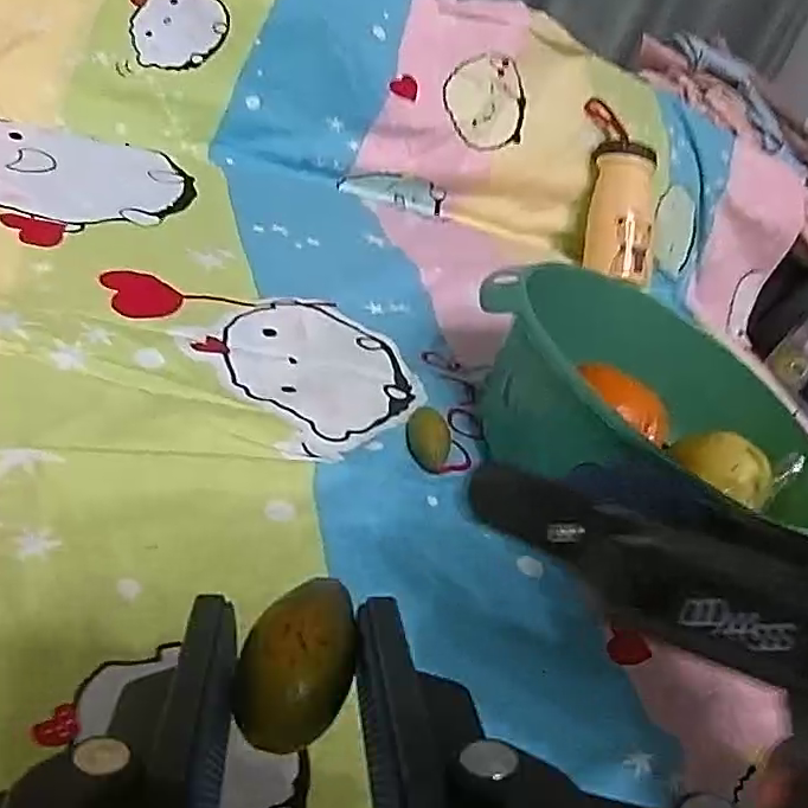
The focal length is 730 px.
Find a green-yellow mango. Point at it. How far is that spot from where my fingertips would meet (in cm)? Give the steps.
Where the fingertips would meet: pixel (302, 626), depth ~ 13.1 cm
Green-yellow mango: pixel (296, 667), depth ~ 10.7 cm
Ahead = object depth - fingertip depth = 10.7 - 13.1 = -2.4 cm
Right of the fingertips ~ -0.1 cm
Down from the fingertips ~ 0.0 cm
Total distance = sqrt(ahead**2 + right**2 + down**2) = sqrt((-2.4)**2 + (-0.1)**2 + 0.0**2) = 2.4 cm
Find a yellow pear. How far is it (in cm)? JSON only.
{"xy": [723, 463], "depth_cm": 34.5}
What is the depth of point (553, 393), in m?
0.280
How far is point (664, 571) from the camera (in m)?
0.136
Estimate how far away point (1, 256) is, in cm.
31.8
